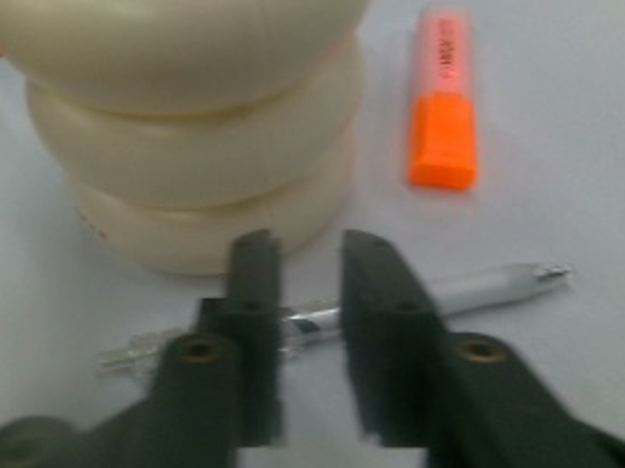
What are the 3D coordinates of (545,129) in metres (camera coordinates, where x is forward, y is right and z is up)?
(0.217, 0.096, 0.043)

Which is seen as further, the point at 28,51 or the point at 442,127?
the point at 442,127

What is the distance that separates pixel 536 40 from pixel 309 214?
6.97 inches

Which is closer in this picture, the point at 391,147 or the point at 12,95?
the point at 391,147

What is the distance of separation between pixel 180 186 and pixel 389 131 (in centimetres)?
11.6

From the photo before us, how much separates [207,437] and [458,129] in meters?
0.17

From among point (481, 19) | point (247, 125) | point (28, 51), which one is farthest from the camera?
point (481, 19)

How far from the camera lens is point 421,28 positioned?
9.79 inches

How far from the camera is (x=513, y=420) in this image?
58mm

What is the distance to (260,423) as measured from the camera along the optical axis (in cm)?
7.8

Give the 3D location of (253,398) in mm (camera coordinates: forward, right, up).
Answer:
(77, -9, -26)

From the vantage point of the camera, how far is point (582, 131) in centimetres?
21.7

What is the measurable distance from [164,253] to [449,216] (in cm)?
10.2

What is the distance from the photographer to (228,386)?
2.48 inches

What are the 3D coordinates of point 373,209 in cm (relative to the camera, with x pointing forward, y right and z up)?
(18.8, 2.2, 0.9)

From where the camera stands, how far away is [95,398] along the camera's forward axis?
0.14 m

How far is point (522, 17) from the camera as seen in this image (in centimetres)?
27.4

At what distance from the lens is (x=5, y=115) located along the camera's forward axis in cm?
22.1

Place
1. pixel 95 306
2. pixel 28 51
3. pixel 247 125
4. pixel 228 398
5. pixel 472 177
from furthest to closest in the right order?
pixel 472 177 > pixel 95 306 > pixel 247 125 > pixel 28 51 > pixel 228 398

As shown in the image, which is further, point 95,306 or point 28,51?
point 95,306

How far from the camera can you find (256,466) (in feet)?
0.43

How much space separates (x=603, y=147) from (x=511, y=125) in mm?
35

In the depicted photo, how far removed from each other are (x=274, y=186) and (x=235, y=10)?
51mm
